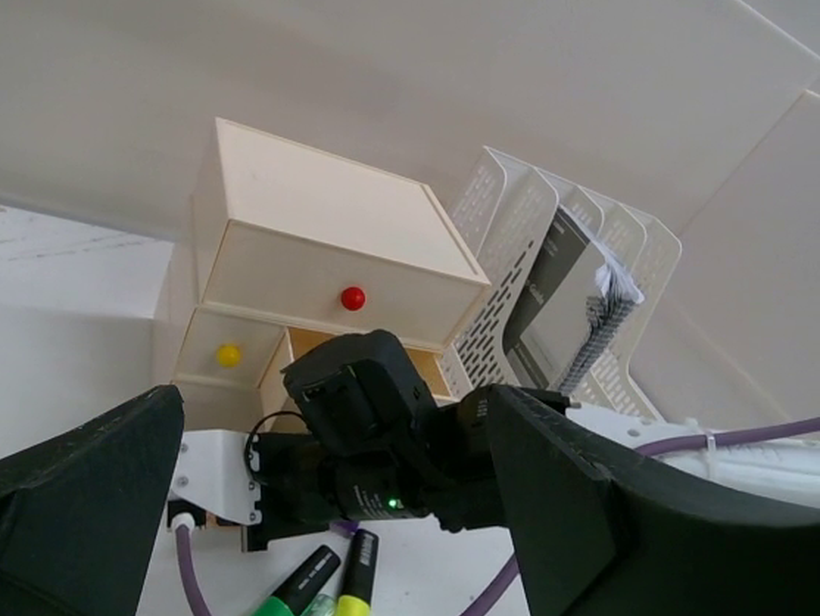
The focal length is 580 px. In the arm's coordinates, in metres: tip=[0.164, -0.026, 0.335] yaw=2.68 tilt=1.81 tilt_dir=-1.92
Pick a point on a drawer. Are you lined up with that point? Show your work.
Drawer: pixel (212, 332)
Where the gripper would land, going straight down: below the picture
Offset right in the picture ≈ -0.030 m
Offset up in the picture ≈ 0.253 m
Picture right, in the arm's axes = (cos(yaw), sin(yaw)) = (cos(2.68), sin(2.68)) = (-0.895, 0.445)
Picture up, in the arm's axes = (-sin(yaw), cos(yaw)) = (-0.445, -0.895)
Move = offset right * picture right + offset up * picture up = -0.030 * (-0.895, 0.445) + 0.253 * (-0.445, -0.895) = (-0.086, -0.240) m
New position = tip + move = (0.164, -0.026) + (-0.086, -0.240) = (0.078, -0.266) m
Length of the move = sqrt((-0.086)^2 + (-0.240)^2) = 0.255 m
Lined up (within 0.02 m)? 0.255 >= 0.02, so no
